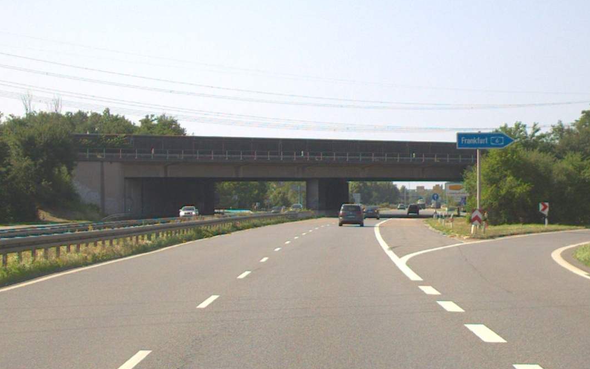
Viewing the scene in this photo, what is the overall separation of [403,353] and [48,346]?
369cm

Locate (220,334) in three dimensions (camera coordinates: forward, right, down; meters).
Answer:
(22.07, -0.87, 1.72)

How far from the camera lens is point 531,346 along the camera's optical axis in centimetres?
2088

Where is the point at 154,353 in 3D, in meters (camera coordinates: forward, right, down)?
(19.04, -1.39, 1.67)

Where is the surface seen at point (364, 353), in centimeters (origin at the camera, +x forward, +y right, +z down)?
(1965, 72, 172)

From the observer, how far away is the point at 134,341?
20807mm

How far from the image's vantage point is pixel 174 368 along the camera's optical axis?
57.9 ft

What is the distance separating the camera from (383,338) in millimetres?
22239

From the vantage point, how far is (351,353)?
19628mm

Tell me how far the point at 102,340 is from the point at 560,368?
5.25 metres

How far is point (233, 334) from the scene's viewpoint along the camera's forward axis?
2215cm

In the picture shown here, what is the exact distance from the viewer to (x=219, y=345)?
20224mm

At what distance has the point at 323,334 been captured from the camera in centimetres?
2239

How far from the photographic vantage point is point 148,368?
17.6 meters

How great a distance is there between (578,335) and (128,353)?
21.8 ft
